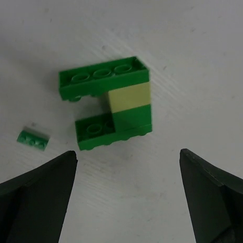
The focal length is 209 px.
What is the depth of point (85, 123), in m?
0.189
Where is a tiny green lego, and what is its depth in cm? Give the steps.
Position in the image: (33, 140)
Edge pixels: (19, 135), (46, 144)
Span in pixels = sqrt((46 - 19)^2 + (144 - 135)^2) = 28 px
Actual span ≈ 2.3 cm
Depth = focal length * actual span / span in pixels = 209 * 2.3 / 28 = 17.2 cm
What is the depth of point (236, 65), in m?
0.219
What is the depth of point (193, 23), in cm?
19.5
